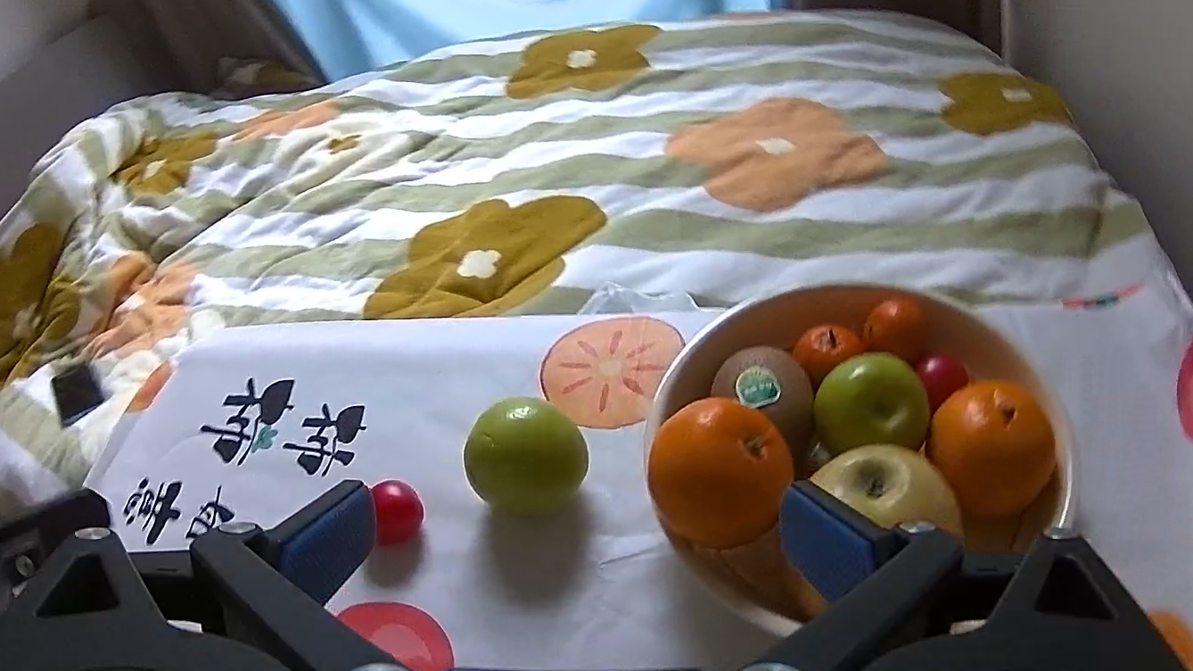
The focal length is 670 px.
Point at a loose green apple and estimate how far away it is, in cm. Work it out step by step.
Location: (526, 457)
Edges: (475, 421), (574, 495)
Span in pixels = √((574 - 475)² + (495 - 421)²) = 124 px
True span ≈ 5.6 cm
Distance = focal length · true span / span in pixels = 670 · 5.6 / 124 = 30.3 cm
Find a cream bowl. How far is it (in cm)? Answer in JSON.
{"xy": [676, 372], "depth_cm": 31.2}
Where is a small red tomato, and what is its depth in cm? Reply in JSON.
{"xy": [397, 512], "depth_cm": 30.2}
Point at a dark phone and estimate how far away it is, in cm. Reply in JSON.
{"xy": [78, 394], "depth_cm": 76.7}
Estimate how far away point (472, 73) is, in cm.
120.6
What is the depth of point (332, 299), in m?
0.813
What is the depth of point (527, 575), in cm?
28.8
